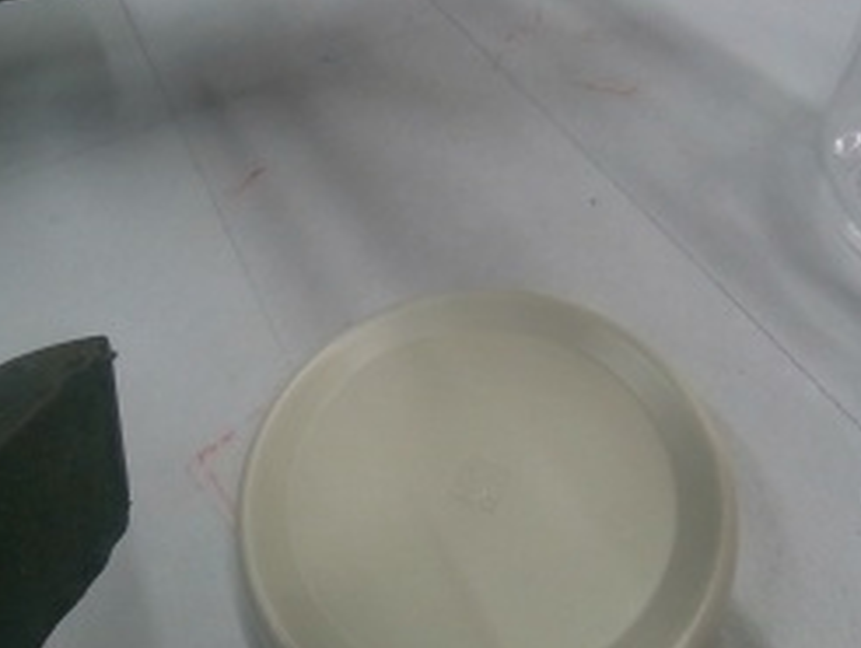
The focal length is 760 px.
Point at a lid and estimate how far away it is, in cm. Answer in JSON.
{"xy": [491, 506], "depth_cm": 12.2}
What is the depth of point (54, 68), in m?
0.248
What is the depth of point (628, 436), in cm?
12.8
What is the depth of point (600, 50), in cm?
22.7
